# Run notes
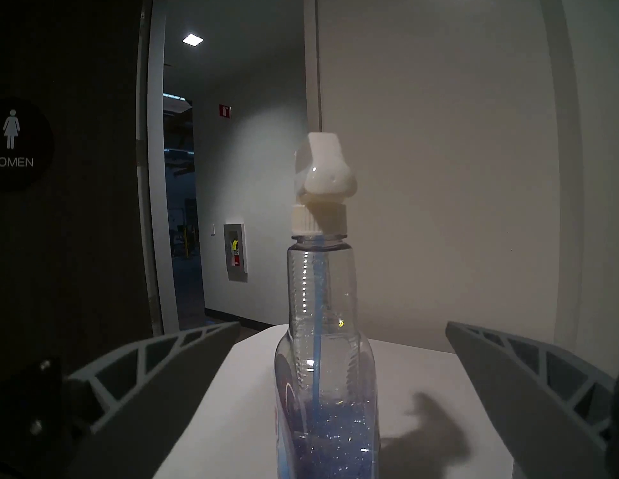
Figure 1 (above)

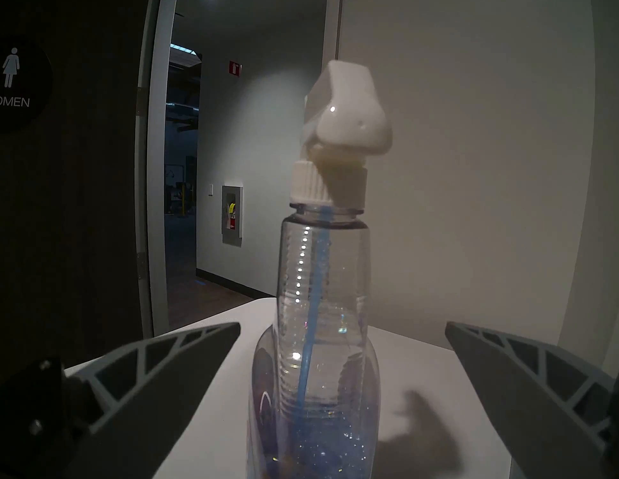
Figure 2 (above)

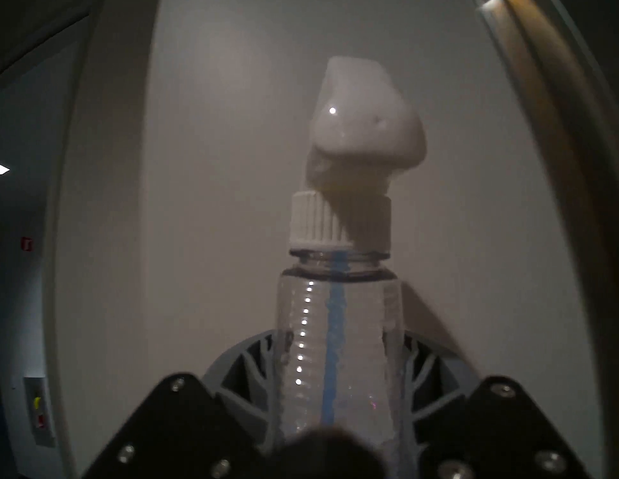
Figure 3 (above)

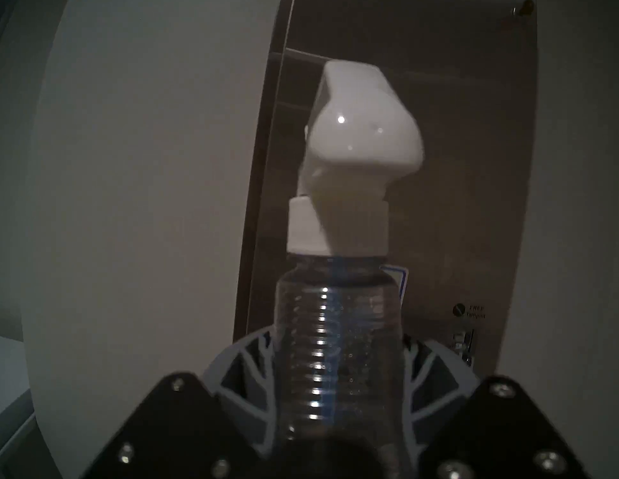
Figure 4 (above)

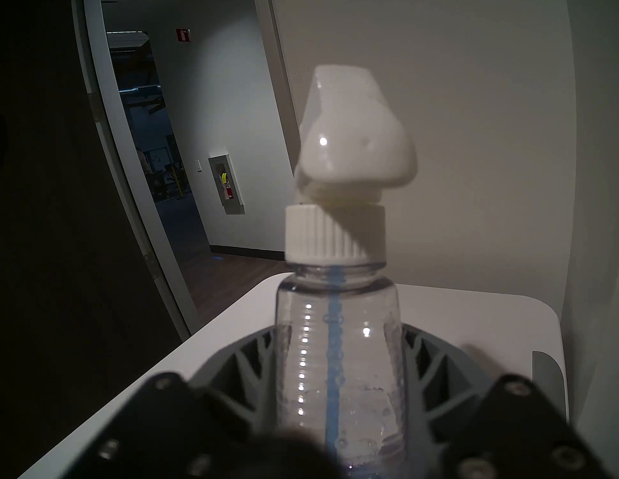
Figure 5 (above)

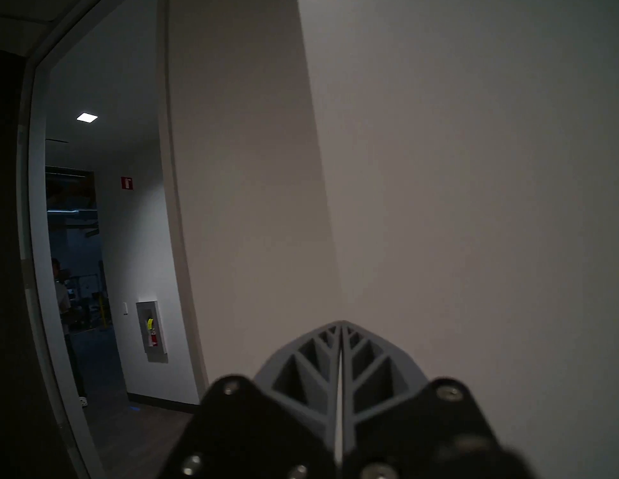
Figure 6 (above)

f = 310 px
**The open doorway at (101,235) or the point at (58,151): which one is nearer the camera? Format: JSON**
{"result": "point at (58,151)"}

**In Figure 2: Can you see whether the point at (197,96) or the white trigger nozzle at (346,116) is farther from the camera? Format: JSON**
{"result": "point at (197,96)"}

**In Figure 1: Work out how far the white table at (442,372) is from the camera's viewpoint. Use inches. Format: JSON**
{"result_in": 15.9}

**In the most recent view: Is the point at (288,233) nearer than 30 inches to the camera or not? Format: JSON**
{"result": true}

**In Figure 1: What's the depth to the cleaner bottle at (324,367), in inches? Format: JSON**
{"result_in": 6.0}

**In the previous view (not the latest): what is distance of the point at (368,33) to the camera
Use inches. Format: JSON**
{"result_in": 16.6}

